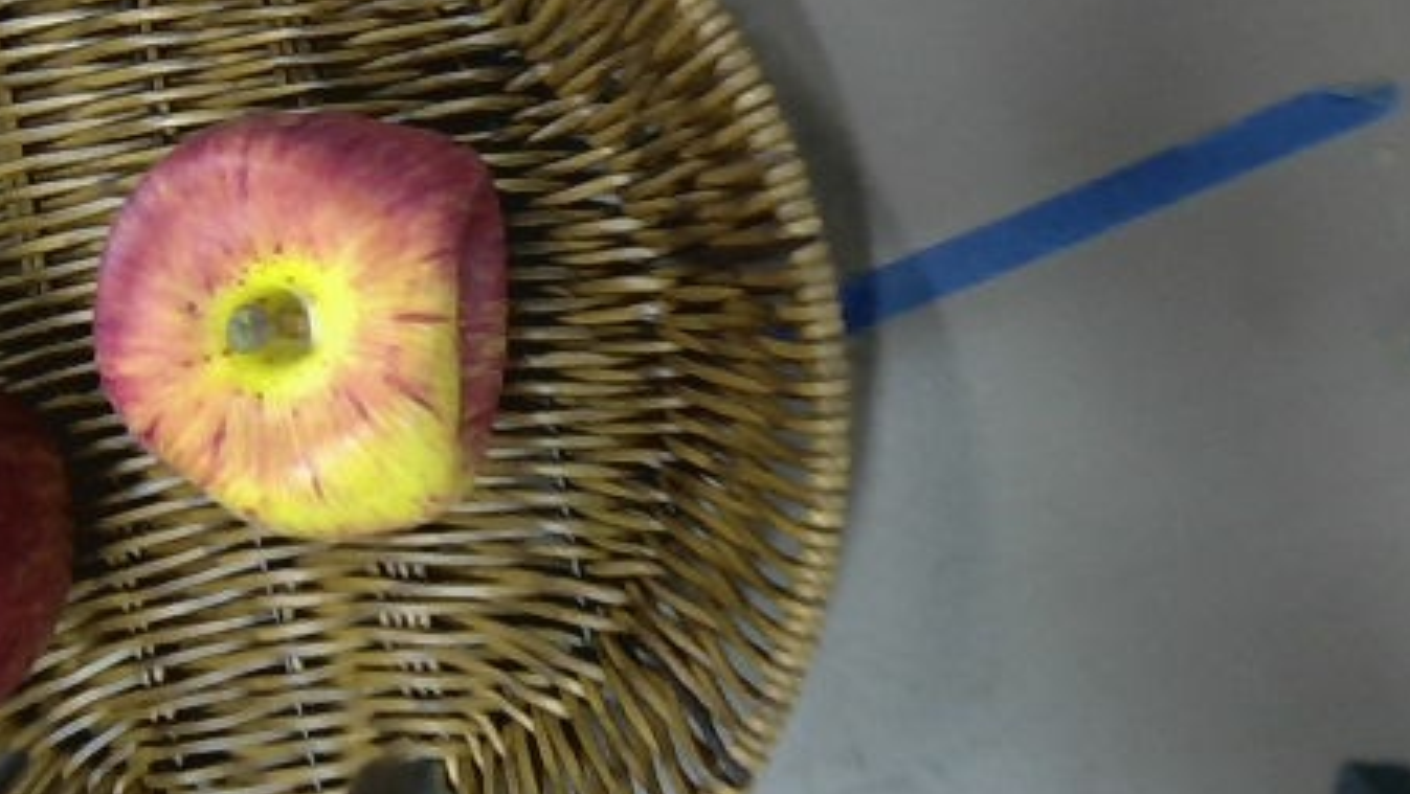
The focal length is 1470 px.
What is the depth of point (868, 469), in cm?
29.7
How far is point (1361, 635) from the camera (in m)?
0.29
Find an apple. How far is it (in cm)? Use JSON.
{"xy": [303, 277], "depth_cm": 23.2}
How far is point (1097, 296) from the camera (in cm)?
28.6
